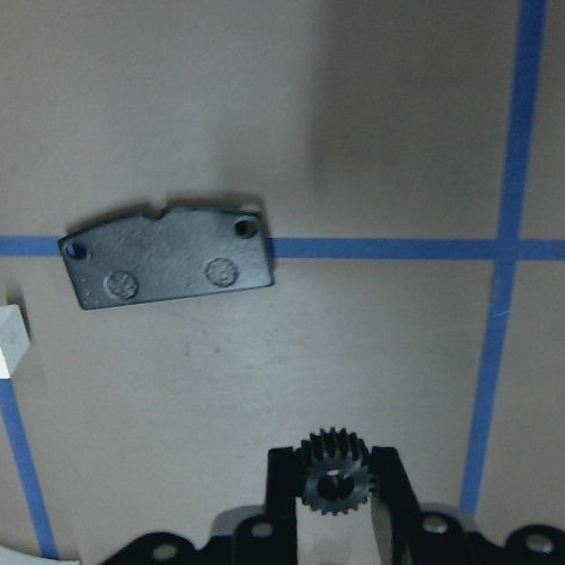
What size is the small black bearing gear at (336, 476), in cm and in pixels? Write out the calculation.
True size ≈ 2.1 cm
Edge pixels: (332, 427), (339, 511)
Size in the image = √((339 − 332)² + (511 − 427)²) = 84 px
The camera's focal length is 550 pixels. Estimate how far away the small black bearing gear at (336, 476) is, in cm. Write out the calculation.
Distance from the camera = focal length × true size ÷ size in the image = 550 × 2.1 ÷ 84 = 13.8 cm
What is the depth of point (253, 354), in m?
0.27
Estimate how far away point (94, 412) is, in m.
0.28
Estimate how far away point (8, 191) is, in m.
0.23
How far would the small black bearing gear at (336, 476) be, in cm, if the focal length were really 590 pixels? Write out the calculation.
Distance from the camera = focal length × true size ÷ size in the image = 590 × 2.1 ÷ 84 = 14.8 cm
